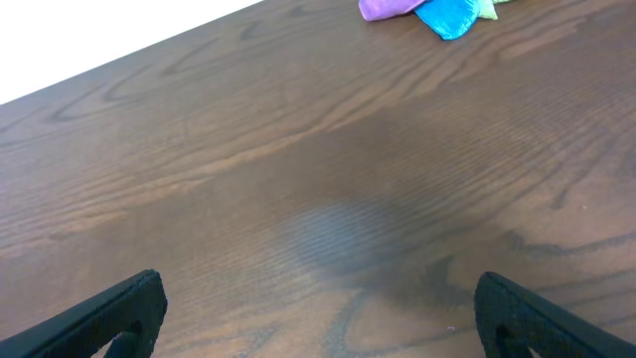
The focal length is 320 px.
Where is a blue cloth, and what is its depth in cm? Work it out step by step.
Pixel: (449, 15)
Edge pixels: (422, 19), (475, 19)
Apparent size = 475 - 422 = 53 px
Physical size ≈ 6.7 cm
Distance from the camera = focal length * physical size / apparent size = 320 * 6.7 / 53 = 40.5 cm
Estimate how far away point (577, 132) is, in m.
0.312
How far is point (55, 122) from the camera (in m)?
0.498
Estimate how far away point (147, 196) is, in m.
0.379
